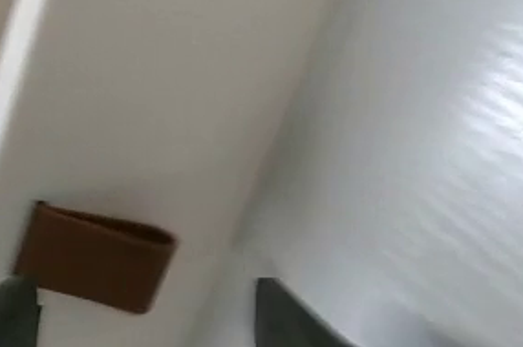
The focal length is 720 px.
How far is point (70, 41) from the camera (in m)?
0.15
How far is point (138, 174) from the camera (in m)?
0.17
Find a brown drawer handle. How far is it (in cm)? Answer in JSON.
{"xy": [108, 260], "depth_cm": 17.3}
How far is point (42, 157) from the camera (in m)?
0.16
